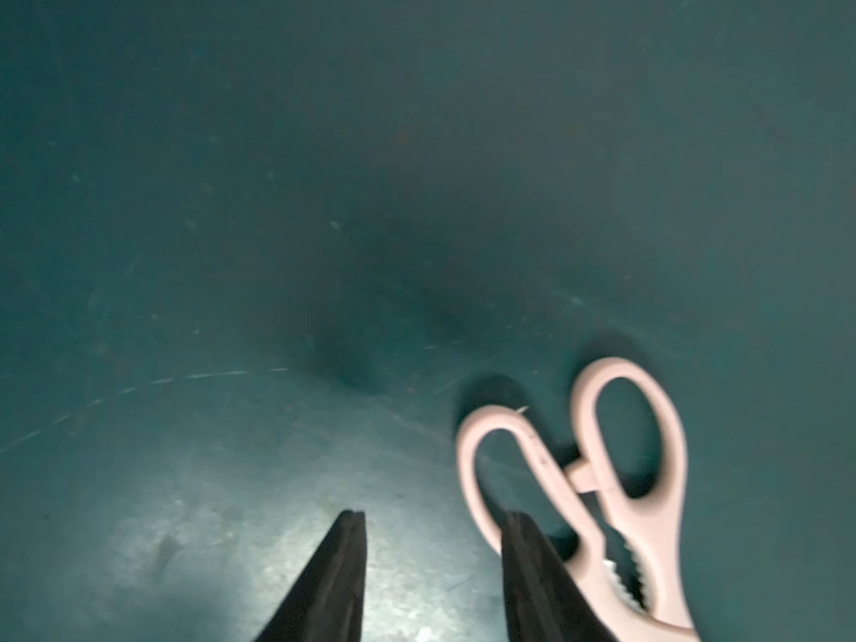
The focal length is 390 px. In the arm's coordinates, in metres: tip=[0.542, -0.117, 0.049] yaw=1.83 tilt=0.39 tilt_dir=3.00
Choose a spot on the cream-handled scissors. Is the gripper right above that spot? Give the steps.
Cream-handled scissors: at (653, 630)
Going straight down, the gripper lands at: (421, 469)
Gap right in the image ~ 0.084 m
Gap up in the image ~ -0.061 m
Image right, in the arm's axes = (cos(yaw), sin(yaw)) = (cos(1.83), sin(1.83)) = (-0.256, 0.967)
Image up, in the arm's axes = (-sin(yaw), cos(yaw)) = (-0.967, -0.256)
Move = gap right * image right + gap up * image up = 0.084 * (-0.256, 0.967) + (-0.061) * (-0.967, -0.256) = (0.037, 0.097) m
Goal = tip + move = (0.542, -0.117) + (0.037, 0.097) = (0.579, -0.020) m
Length of the move = sqrt(0.037**2 + 0.097**2) = 0.104 m
Lined up (within 0.02 m)? 0.104 >= 0.02, so no
